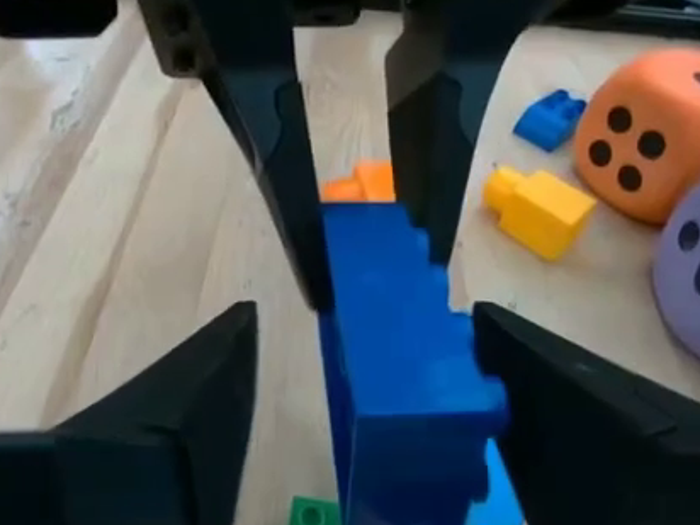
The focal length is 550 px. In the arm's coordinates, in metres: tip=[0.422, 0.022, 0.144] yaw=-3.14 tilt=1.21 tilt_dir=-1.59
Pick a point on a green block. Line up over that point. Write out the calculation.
Green block: at (313, 507)
Going straight down, the gripper lands at: (366, 324)
Gap right in the image: about -0.003 m
Gap up in the image: about 0.013 m, ignoring height (the point only appears below the landing spot because of the viewpoint)
Image right, in the arm's axes = (cos(yaw), sin(yaw)) = (cos(-3.14), sin(-3.14)) = (-1.000, -0.002)
Image up, in the arm's axes = (-sin(yaw), cos(yaw)) = (0.002, -1.000)
Move = gap right * image right + gap up * image up = -0.003 * (-1.000, -0.002) + 0.013 * (0.002, -1.000) = (0.003, -0.013) m
Target = tip + move = (0.422, 0.022) + (0.003, -0.013) = (0.425, 0.009) m
Length of the move = sqrt(0.003^2 + (-0.013)^2) = 0.013 m
Lined up before the move (within 0.02 m)? 0.013 < 0.02, so yes
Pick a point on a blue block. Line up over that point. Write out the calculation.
Blue block: at (551, 118)
Going straight down, the gripper lands at: (366, 324)
Gap right in the image: about 0.160 m
Gap up in the image: about 0.270 m
Image right, in the arm's axes = (cos(yaw), sin(yaw)) = (cos(-3.14), sin(-3.14)) = (-1.000, -0.002)
Image up, in the arm's axes = (-sin(yaw), cos(yaw)) = (0.002, -1.000)
Move = gap right * image right + gap up * image up = 0.160 * (-1.000, -0.002) + 0.270 * (0.002, -1.000) = (-0.159, -0.270) m
Target = tip + move = (0.422, 0.022) + (-0.159, -0.270) = (0.263, -0.248) m
Length of the move = sqrt((-0.159)^2 + (-0.270)^2) = 0.313 m
Lined up before the move (within 0.02 m)? 0.313 >= 0.02, so no
